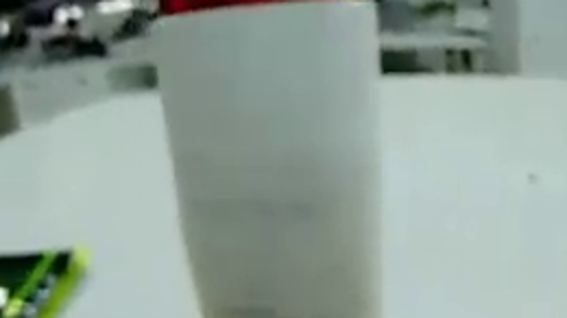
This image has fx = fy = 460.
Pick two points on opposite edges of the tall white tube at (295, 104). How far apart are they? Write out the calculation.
Actual size ≈ 3.5 cm
Opposite edges: (165, 113), (376, 100)
Size in pixels = √((376 − 165)² + (113 − 100)²) = 211 px
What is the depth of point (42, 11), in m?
3.861
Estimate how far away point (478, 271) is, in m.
0.205
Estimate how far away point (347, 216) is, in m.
0.078
